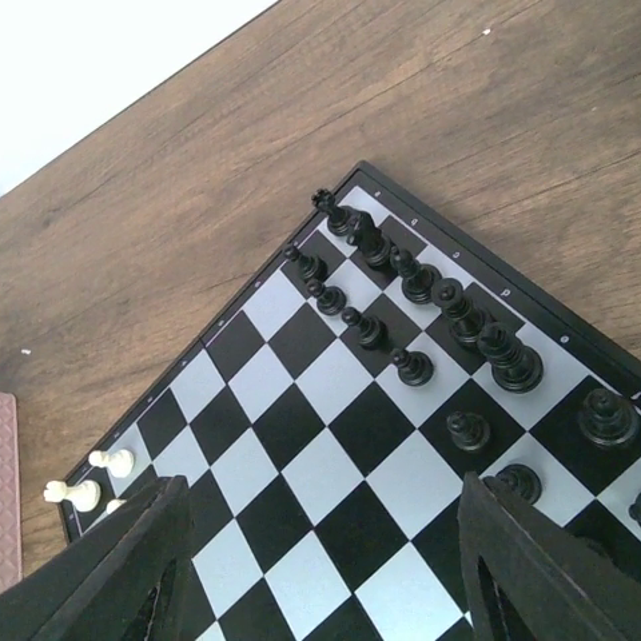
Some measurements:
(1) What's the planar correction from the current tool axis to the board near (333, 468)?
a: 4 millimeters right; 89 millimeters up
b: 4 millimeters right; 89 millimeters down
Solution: b: 4 millimeters right; 89 millimeters down
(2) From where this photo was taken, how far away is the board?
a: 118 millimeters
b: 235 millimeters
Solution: b: 235 millimeters
